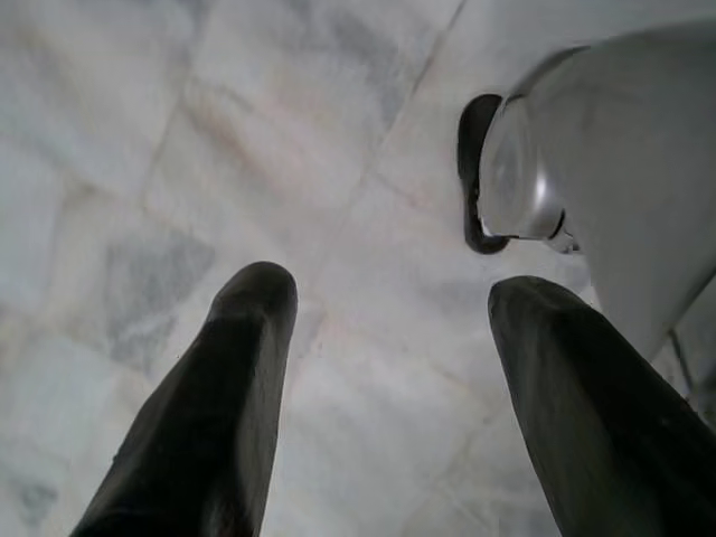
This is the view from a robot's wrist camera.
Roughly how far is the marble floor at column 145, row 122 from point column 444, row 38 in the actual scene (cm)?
around 40.1 cm
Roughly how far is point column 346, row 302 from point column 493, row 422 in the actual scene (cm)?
around 28.0 cm
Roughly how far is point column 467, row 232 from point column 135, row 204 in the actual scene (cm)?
around 45.8 cm
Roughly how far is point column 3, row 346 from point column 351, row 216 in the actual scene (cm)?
around 61.6 cm
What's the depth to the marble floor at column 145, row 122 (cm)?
around 60.7 cm
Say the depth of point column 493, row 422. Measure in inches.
around 26.4 in
